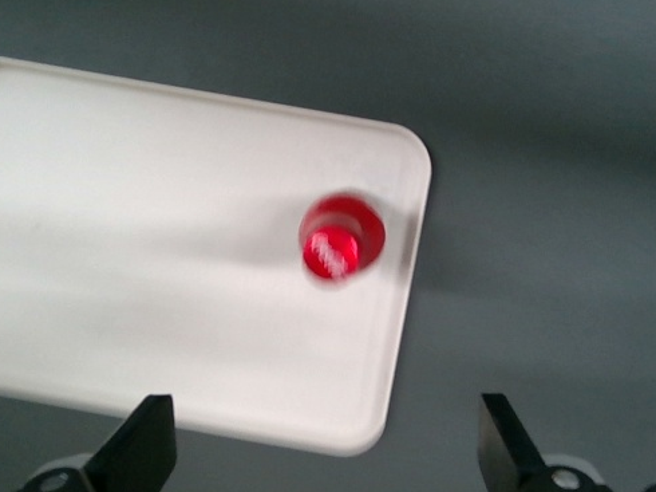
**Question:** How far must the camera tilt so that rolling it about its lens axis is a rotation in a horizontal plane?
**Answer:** 8°

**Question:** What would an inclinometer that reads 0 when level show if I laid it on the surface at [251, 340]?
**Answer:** 0°

